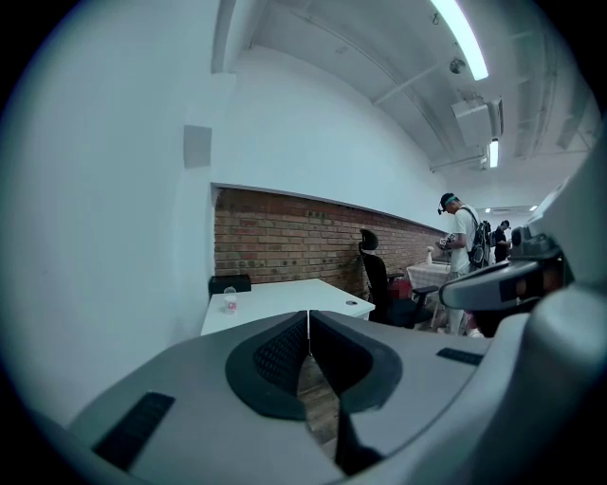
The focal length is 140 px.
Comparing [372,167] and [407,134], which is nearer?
[372,167]

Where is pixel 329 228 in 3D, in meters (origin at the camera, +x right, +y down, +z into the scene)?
(0.223, -0.115, 1.278)

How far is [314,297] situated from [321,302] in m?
0.072

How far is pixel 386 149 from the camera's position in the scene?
59.27 inches

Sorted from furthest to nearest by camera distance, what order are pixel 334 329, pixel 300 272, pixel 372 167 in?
pixel 372 167 > pixel 300 272 > pixel 334 329

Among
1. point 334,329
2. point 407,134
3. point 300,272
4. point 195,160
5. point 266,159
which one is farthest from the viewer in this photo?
point 407,134

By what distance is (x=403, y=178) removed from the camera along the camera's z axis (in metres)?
1.679

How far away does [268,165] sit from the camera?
2.855ft

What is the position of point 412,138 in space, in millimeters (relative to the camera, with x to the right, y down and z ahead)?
(2034, -1956, 1995)

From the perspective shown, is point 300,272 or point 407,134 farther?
point 407,134

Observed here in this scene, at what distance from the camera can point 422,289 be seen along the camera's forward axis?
94.0 cm

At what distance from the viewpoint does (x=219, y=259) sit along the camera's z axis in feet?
2.896

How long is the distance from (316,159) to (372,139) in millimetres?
944

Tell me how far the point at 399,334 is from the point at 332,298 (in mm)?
809

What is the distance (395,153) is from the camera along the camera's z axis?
1.617m

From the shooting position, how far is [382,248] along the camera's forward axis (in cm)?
164.0

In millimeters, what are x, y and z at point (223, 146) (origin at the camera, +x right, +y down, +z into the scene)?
(-508, -597, 730)

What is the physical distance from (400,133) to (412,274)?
223.6 cm

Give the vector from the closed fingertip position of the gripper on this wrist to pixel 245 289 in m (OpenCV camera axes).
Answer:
(-0.376, 0.244, 0.716)

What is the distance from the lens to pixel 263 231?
3.337 feet

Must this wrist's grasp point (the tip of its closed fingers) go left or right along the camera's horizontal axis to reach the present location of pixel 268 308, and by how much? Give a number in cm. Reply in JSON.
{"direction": "left", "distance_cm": 18.5}

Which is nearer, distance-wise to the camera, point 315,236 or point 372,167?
point 315,236

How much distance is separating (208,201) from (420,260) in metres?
3.133

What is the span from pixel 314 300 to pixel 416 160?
2.921 m

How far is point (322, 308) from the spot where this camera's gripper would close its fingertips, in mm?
646

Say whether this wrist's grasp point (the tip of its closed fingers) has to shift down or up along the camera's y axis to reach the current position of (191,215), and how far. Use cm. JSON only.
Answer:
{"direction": "up", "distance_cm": 19.2}

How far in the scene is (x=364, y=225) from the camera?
1.483 meters
